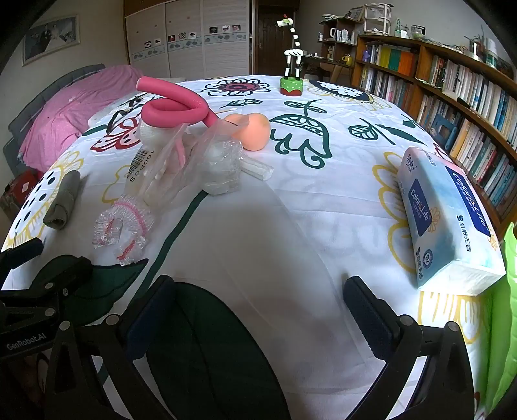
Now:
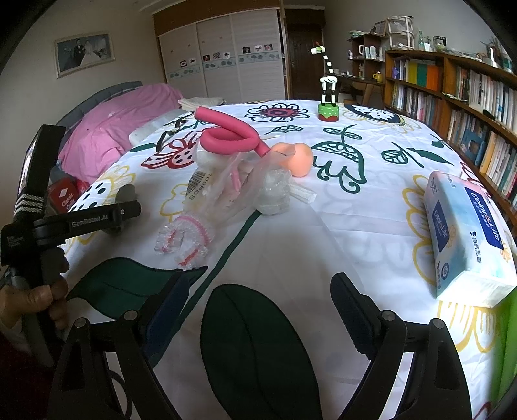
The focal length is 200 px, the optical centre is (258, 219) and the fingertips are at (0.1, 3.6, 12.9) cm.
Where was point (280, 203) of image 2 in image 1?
[228, 180]
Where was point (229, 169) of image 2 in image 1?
[171, 143]
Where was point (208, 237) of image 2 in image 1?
[146, 225]
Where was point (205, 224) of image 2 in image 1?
[142, 209]
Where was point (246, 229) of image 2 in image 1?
[189, 213]
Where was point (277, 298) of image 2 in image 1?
[228, 298]
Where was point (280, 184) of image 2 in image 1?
[228, 158]
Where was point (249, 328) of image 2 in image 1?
[198, 335]
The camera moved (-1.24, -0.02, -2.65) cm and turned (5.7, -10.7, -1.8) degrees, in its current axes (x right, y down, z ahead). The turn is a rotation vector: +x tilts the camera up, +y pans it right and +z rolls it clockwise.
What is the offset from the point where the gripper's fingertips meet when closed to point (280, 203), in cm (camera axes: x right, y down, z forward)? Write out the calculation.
Same point in image 1: (228, 180)
Lens distortion: small
Corrected for the turn = (228, 180) rotated by (-5.7, 10.7, 1.8) degrees = (267, 200)
Parallax in x = 267 - 280 = -13 px
Pixels from centre = 267 - 258 = 9 px
Depth = (focal length * move right - pixels from centre * move ahead) / parallax = (200 * (-1.24) - 9 * (-2.65)) / (-13) = (-248 - (-23.85)) / (-13) = -224.15 / (-13) = 17.2 cm
Right of the camera = (x - centre x) * depth / focal length = (280 - 258) * 17.2 / 200 = 1.9 cm
Down from the camera = (y - centre y) * depth / focal length = (203 - 219) * 17.2 / 200 = -1.4 cm
From the fingertips = (right, down, depth) - fingertips = (1.9, -1.4, 17.2) - (0.1, 3.6, 12.9) = (1.8, -5.0, 4.3) cm
Between the fingers? no
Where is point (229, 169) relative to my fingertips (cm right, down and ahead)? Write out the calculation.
Same point in image 1: (171, 143)
Lens distortion: too large to triangulate
Estimated depth ≈ 18.0 cm
Right of the camera = (x - centre x) * depth / focal length = (229 - 258) * 18.0 / 200 = -2.6 cm
Down from the camera = (y - centre y) * depth / focal length = (169 - 219) * 18.0 / 200 = -4.5 cm
From the fingertips = (right, down, depth) - fingertips = (-2.6, -4.5, 18.0) - (0.1, 3.6, 12.9) = (-2.7, -8.1, 5.1) cm
Between the fingers? no
